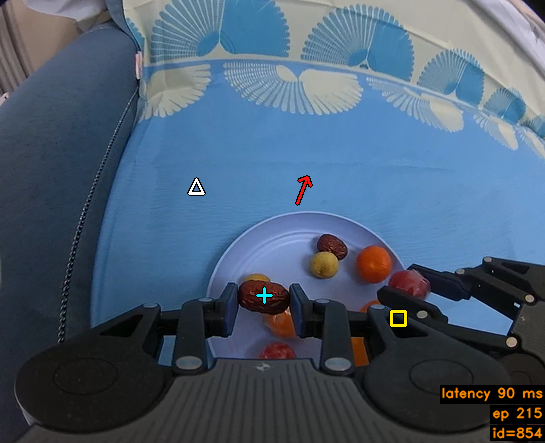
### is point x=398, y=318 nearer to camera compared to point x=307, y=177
Yes.

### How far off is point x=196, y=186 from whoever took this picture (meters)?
0.304

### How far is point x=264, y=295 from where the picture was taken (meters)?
0.136

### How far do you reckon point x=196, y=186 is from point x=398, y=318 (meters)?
0.274

